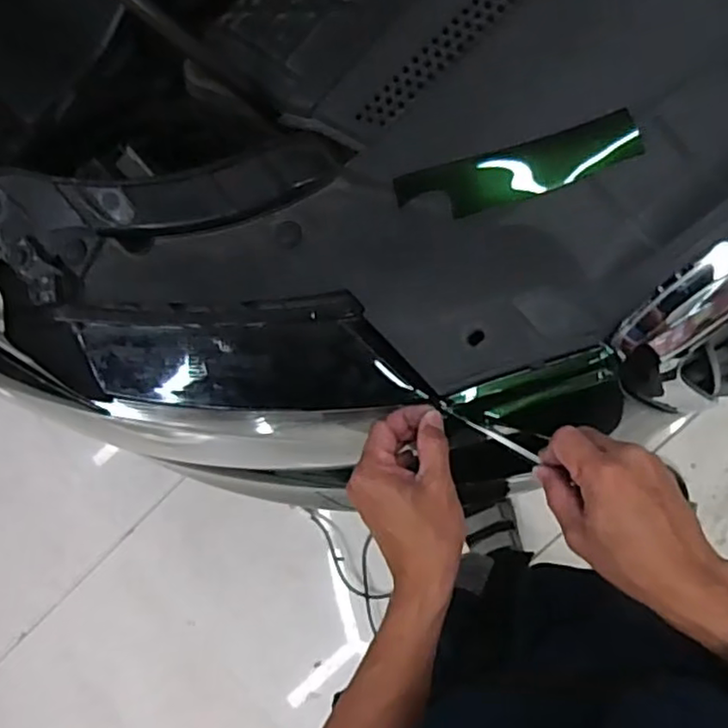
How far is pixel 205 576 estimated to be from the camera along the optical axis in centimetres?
143.6

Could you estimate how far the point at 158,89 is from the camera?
560mm

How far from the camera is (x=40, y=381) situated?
48.9 cm

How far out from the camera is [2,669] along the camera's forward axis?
149.7 centimetres

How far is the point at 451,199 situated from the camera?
0.458 metres

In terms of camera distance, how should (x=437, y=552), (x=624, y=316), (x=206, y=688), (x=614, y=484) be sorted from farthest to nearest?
1. (x=206, y=688)
2. (x=624, y=316)
3. (x=437, y=552)
4. (x=614, y=484)

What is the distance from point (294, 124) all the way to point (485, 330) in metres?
0.205

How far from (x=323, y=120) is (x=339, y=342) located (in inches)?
6.35

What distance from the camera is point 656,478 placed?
0.371m

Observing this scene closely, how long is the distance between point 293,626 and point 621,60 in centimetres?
127.7

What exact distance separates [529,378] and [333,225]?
0.588 feet

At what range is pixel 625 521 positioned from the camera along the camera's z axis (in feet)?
1.177

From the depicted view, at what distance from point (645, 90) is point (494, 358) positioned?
8.01 inches

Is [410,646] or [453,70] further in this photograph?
[453,70]

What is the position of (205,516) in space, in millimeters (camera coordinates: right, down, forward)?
(-335, 322, 1380)

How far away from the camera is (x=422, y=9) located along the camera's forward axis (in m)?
0.449

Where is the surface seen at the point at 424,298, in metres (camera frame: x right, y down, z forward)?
(0.043, -0.047, 0.464)

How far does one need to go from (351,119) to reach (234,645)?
1.318 meters

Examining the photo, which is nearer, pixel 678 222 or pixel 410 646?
pixel 410 646

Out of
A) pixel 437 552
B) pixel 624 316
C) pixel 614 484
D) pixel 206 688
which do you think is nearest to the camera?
pixel 614 484

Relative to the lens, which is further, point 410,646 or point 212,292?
point 212,292

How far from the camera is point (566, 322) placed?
1.497ft

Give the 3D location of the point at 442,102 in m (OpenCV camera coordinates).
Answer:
(0.055, -0.182, 0.457)
